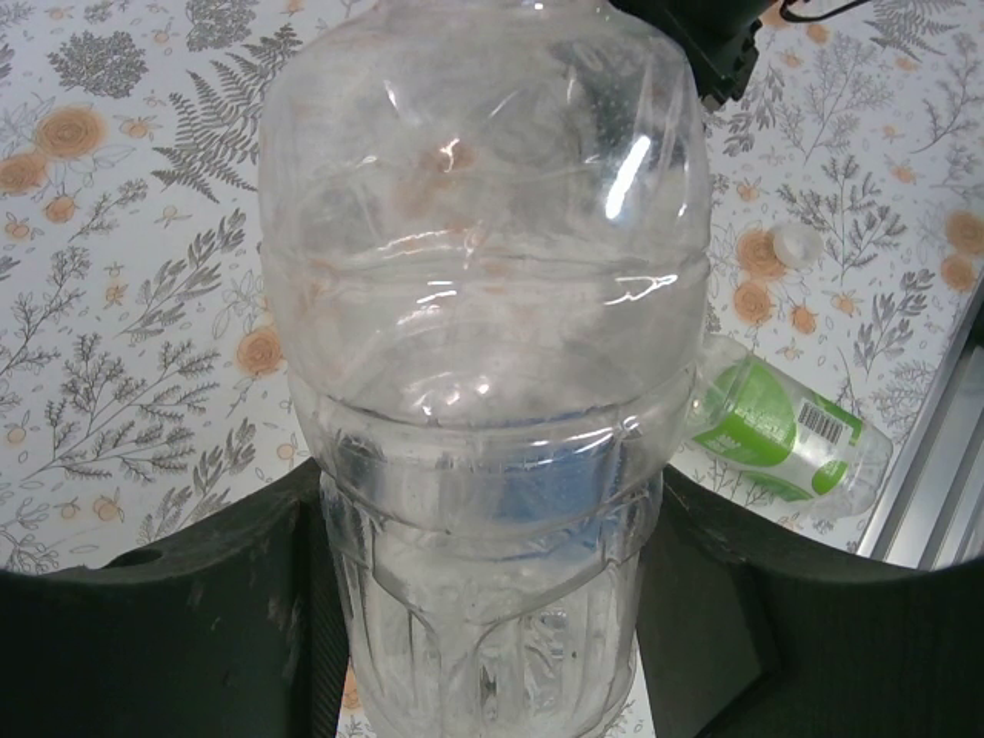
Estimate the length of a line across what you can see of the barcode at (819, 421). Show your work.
Physical size ≈ 2.5 cm
Endpoints: (802, 411), (840, 434)
Size in pixels = √((840 - 802)² + (434 - 411)²) = 44 px
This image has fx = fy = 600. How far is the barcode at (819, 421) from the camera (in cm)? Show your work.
Distance = focal length · physical size / size in pixels = 600 · 2.5 / 44 = 34.1 cm
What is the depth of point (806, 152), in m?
0.472
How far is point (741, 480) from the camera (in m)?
0.382
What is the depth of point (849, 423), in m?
0.341
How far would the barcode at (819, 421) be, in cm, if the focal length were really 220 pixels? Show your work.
Distance = focal length · physical size / size in pixels = 220 · 2.5 / 44 = 12.5 cm
